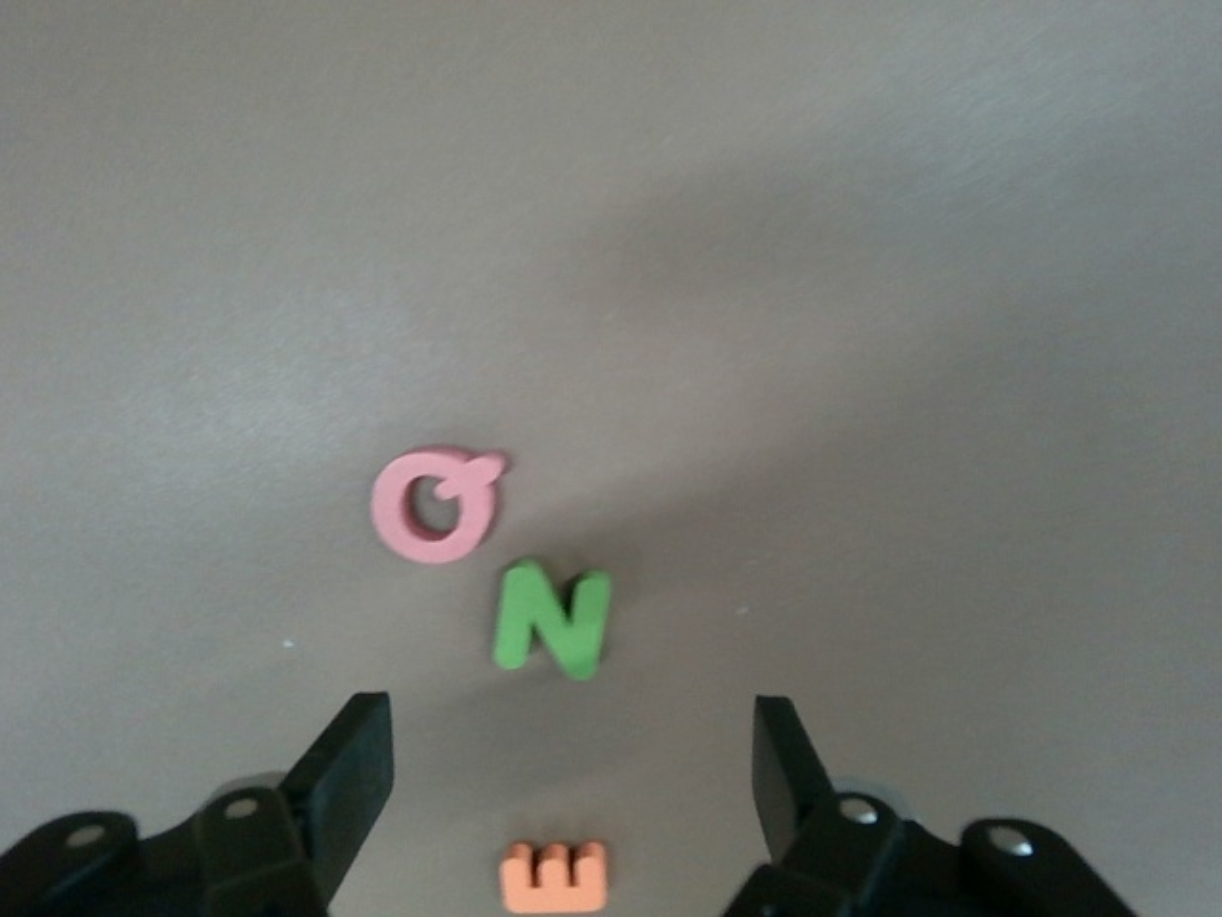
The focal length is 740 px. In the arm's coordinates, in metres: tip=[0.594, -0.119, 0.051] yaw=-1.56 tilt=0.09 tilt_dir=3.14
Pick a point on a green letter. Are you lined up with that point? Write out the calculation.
Green letter: at (531, 606)
Spot straight below the gripper: (581, 653)
Offset right in the picture ≈ -0.014 m
Offset up in the picture ≈ 0.014 m
Picture right, in the arm's axes = (cos(yaw), sin(yaw)) = (cos(-1.56), sin(-1.56)) = (0.011, -1.000)
Picture up, in the arm's axes = (-sin(yaw), cos(yaw)) = (1.000, 0.011)
Move = offset right · picture right + offset up · picture up = -0.014 · (0.011, -1.000) + 0.014 · (1.000, 0.011) = (0.014, 0.014) m
Goal = tip + move = (0.594, -0.119) + (0.014, 0.014) = (0.608, -0.105) m
Length of the move = √(0.014² + 0.014²) = 0.01980 m
Lined up (within 0.02 m)? 0.01980 < 0.02, so yes
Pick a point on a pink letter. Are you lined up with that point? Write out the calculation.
Pink letter: at (468, 476)
Spot straight below the gripper: (581, 653)
Offset right in the picture ≈ -0.029 m
Offset up in the picture ≈ 0.052 m
Picture right, in the arm's axes = (cos(yaw), sin(yaw)) = (cos(-1.56), sin(-1.56)) = (0.011, -1.000)
Picture up, in the arm's axes = (-sin(yaw), cos(yaw)) = (1.000, 0.011)
Move = offset right · picture right + offset up · picture up = -0.029 · (0.011, -1.000) + 0.052 · (1.000, 0.011) = (0.052, 0.030) m
Goal = tip + move = (0.594, -0.119) + (0.052, 0.030) = (0.646, -0.089) m
Length of the move = √(0.052² + 0.030²) = 0.060 m
Lined up (within 0.02 m)? 0.060 ≥ 0.02, so no
